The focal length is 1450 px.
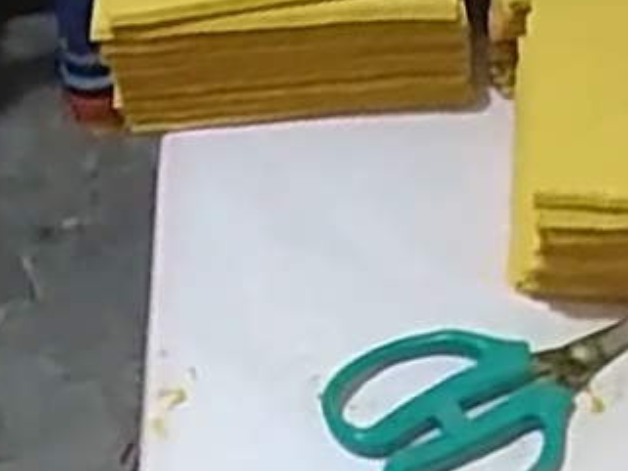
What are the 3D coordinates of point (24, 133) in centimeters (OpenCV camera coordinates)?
(-40.4, -14.2, 200.2)

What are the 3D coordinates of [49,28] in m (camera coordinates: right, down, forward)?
(-0.400, -0.314, 2.171)

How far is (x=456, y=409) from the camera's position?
21.90 inches

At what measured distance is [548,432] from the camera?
55.3 cm

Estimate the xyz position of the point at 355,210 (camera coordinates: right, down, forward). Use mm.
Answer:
(18, -11, 651)

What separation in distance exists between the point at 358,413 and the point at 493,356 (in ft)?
0.193

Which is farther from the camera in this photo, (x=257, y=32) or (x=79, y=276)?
(x=79, y=276)

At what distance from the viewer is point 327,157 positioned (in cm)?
67.3

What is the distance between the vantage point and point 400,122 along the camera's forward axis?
68.2 centimetres

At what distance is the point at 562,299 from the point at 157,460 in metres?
0.174

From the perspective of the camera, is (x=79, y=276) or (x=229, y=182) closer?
(x=229, y=182)

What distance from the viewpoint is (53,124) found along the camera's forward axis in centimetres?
200.7

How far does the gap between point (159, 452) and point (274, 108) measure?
0.188 m

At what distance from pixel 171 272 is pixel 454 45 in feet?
0.535

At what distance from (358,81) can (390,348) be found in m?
0.147

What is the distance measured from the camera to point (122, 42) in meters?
0.640

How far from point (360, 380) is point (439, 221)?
0.318 feet

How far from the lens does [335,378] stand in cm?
56.9

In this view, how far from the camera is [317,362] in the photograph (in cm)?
57.9

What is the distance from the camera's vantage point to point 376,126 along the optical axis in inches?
26.80
